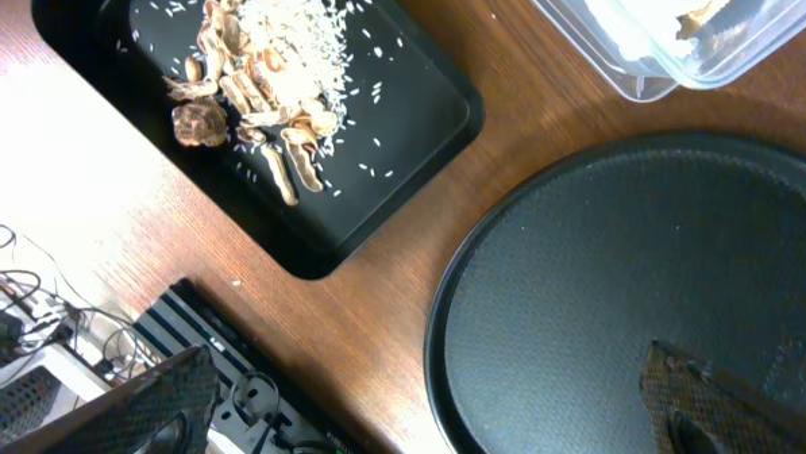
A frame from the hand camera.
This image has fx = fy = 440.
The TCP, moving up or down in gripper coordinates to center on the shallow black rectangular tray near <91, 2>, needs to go 7 cm up.
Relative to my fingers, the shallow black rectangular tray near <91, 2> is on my left.
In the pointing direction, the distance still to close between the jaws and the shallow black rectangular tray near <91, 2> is 28 cm.
